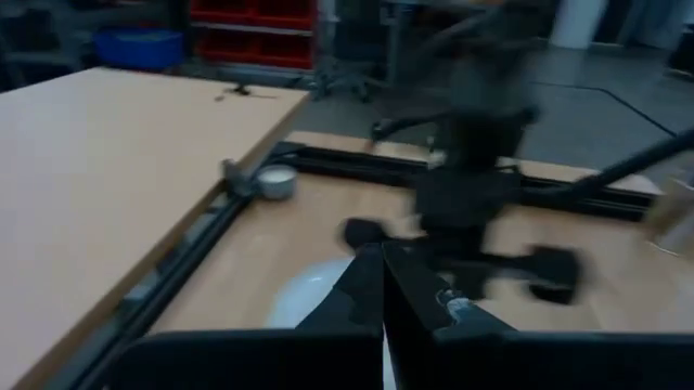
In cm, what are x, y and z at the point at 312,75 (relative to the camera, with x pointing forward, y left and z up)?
(317.8, 33.3, 111.0)

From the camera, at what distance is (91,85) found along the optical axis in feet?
3.098

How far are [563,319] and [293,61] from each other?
3.087m

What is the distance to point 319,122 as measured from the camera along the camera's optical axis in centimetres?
275.3

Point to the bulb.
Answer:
(309, 301)

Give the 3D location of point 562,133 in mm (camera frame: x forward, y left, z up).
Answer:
(2894, -1766, 531)

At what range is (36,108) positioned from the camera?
78.0 centimetres

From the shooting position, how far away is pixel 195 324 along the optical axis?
0.358 meters

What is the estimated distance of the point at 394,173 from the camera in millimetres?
609

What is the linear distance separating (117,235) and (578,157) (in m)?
2.872

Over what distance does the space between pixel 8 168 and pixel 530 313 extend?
806 mm

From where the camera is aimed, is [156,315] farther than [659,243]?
No

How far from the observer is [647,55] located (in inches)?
212.11

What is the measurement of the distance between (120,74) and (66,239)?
81.5 centimetres

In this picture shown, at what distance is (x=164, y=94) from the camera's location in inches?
36.24

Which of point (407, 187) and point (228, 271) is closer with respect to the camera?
point (228, 271)

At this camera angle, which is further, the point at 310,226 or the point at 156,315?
the point at 310,226

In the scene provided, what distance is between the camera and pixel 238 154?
26.21 inches
